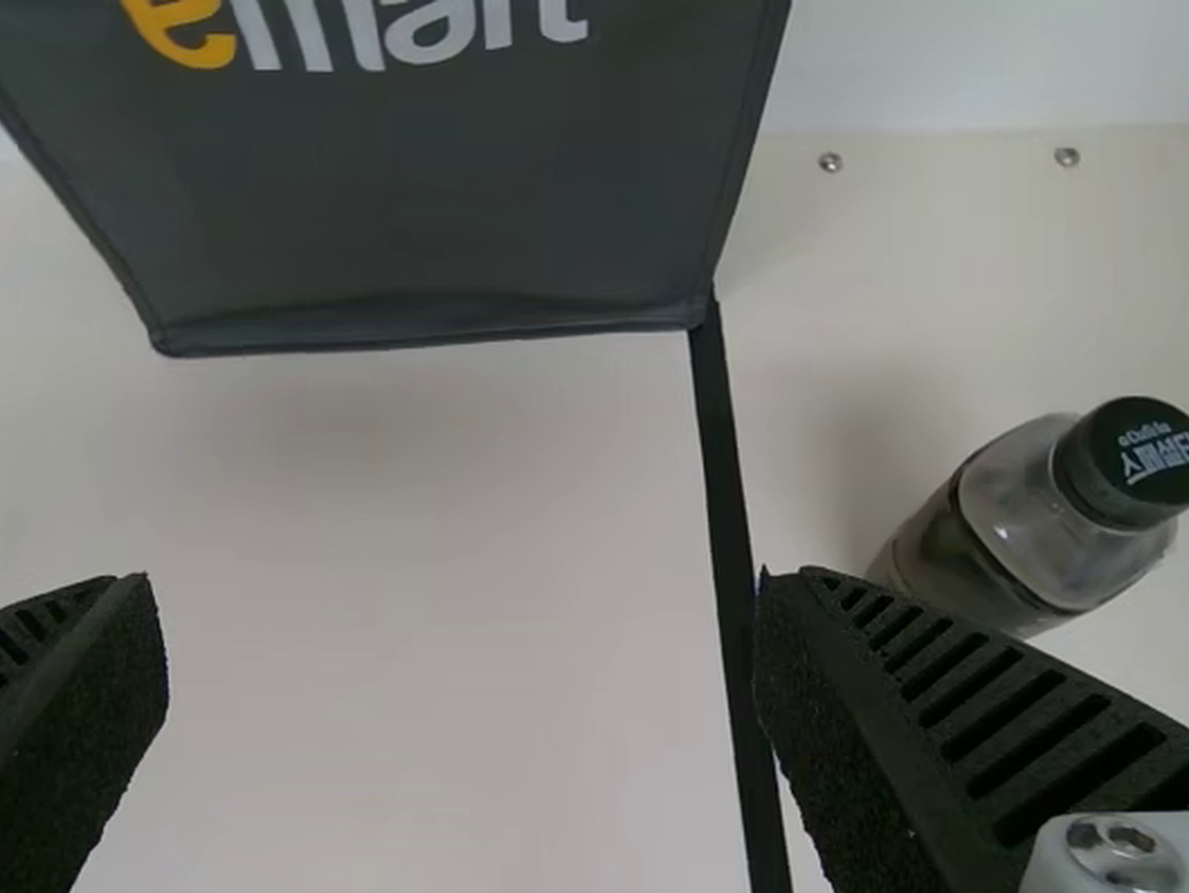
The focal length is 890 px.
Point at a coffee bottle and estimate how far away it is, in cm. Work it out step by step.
Pixel: (1035, 522)
Edges: (980, 448), (1123, 591)
Apparent span = sqrt((1123 - 980)^2 + (591 - 448)^2) = 202 px
Actual span: about 6.6 cm
Depth = focal length * actual span / apparent span = 890 * 6.6 / 202 = 29.1 cm
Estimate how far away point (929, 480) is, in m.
0.442
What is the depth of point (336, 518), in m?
0.437
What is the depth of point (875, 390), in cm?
46.1
